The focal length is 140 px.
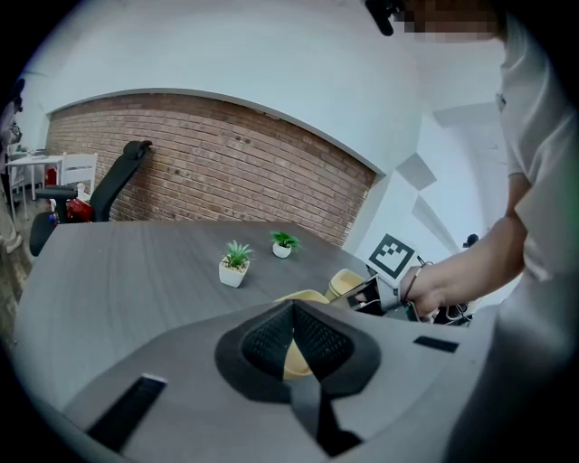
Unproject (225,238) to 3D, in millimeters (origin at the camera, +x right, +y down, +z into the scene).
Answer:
(-212, 19, 432)

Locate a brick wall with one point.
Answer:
(218, 173)

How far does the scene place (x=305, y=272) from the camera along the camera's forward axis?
0.43 m

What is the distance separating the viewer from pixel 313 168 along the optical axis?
968 mm

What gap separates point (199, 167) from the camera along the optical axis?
2.745 feet

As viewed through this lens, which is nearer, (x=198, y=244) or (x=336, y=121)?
(x=198, y=244)

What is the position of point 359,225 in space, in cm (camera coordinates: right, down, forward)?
(61.2, -6.0, 110.8)

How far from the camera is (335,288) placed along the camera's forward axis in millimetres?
312

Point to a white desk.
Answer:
(33, 162)

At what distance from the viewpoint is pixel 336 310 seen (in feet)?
0.28

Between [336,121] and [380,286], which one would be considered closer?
[380,286]

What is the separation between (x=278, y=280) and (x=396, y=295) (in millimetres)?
261

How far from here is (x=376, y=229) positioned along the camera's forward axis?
100.6 cm

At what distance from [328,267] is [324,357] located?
494 mm

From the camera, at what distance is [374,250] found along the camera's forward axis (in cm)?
18.8

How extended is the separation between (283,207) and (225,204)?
17.34 inches

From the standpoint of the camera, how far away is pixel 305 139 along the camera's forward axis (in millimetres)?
883

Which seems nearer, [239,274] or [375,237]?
[239,274]

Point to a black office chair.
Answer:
[107,185]

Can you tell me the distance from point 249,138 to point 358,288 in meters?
1.06
